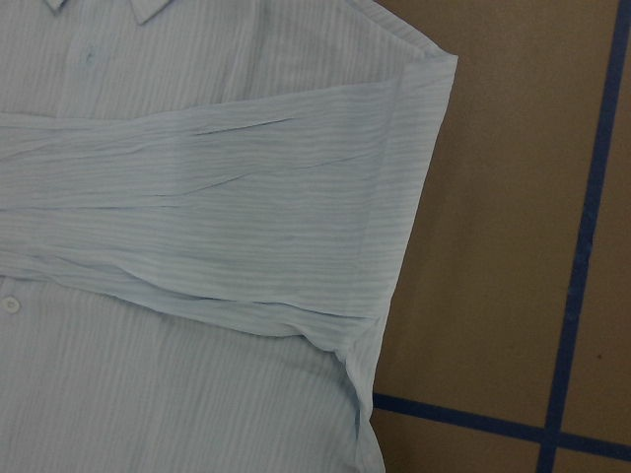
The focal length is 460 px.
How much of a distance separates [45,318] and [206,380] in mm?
123

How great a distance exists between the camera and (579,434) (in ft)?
0.944

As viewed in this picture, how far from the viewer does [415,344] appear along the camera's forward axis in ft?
0.985

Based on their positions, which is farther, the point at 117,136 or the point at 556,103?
the point at 117,136

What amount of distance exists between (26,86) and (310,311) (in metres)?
0.267

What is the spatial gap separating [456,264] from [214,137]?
0.187 metres

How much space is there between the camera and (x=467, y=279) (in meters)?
0.300

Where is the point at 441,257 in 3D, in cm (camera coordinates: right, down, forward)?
(8.3, 1.5, 30.2)

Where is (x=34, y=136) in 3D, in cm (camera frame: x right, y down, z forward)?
(-20.6, -7.2, 33.1)

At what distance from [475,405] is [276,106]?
0.239m

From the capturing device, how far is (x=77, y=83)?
1.090 feet

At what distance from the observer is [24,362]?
31.9cm

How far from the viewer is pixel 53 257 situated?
320 millimetres

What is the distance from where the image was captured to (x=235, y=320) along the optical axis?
30.5cm

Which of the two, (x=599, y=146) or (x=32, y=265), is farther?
(x=32, y=265)

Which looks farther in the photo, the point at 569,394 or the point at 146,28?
the point at 146,28

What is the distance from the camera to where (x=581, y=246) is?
0.968 ft

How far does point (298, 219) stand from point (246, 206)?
3.7 centimetres

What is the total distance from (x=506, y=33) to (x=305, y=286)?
0.717 feet

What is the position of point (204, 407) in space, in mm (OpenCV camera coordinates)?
(-75, 116, 305)

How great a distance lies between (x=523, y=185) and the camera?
301 millimetres
